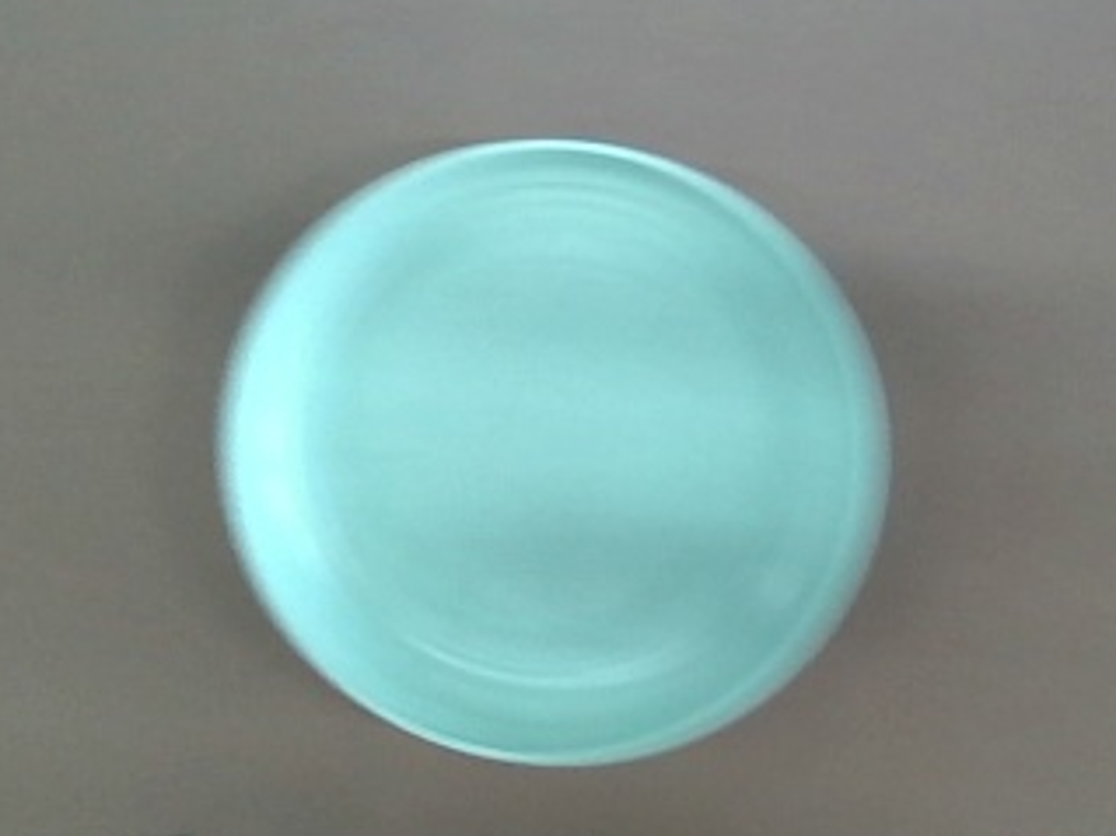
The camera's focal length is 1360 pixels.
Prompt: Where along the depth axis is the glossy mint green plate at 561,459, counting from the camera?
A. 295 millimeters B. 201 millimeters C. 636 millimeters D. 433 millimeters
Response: D. 433 millimeters

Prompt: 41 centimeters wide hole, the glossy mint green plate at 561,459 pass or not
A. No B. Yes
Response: B. Yes

